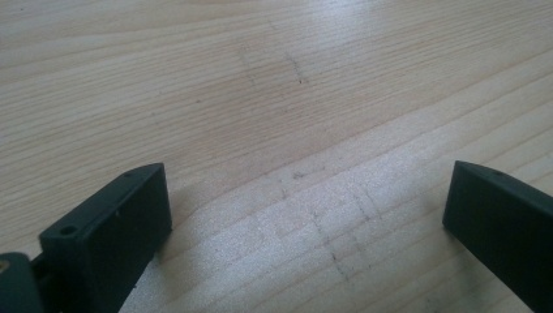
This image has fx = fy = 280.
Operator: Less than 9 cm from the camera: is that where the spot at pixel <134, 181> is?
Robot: yes
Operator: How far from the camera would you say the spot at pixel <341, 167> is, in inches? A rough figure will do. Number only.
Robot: 4
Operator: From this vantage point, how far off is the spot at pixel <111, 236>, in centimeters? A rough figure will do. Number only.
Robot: 6
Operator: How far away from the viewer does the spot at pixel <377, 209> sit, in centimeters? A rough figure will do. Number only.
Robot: 10
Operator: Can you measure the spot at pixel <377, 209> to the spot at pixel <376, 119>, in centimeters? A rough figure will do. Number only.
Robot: 4
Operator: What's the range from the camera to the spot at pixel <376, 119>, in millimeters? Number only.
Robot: 116
